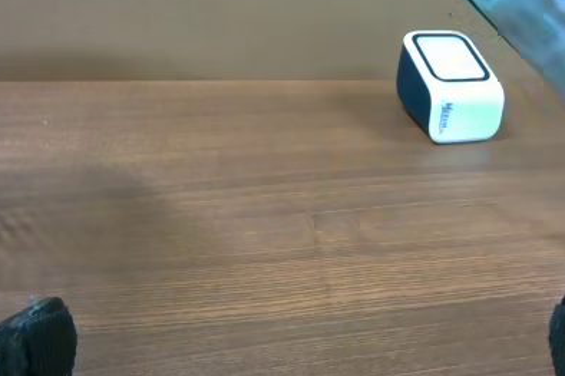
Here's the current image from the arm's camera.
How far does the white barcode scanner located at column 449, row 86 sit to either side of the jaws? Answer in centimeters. right: 13.6
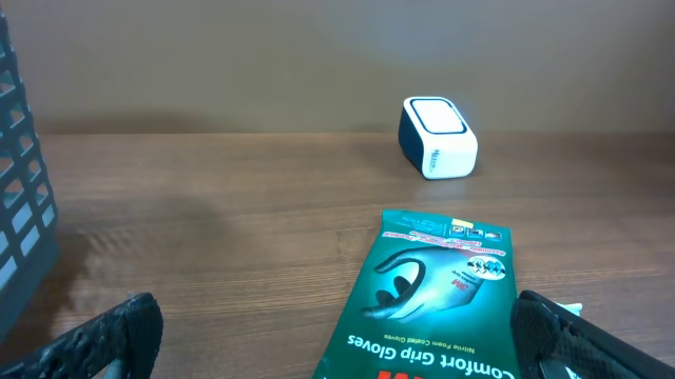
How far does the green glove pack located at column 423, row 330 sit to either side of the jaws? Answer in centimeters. right: 6.4
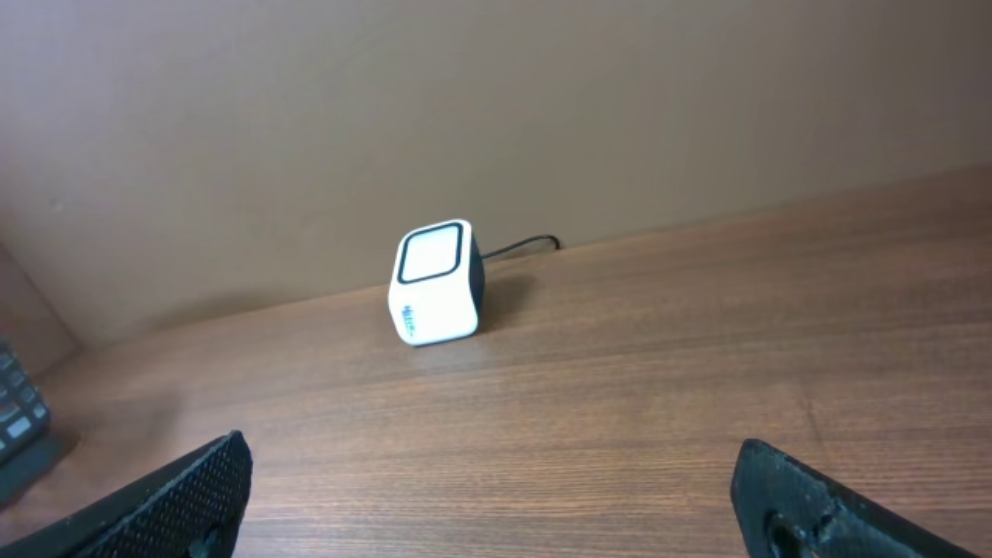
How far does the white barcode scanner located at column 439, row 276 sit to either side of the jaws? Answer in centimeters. left: 5.6
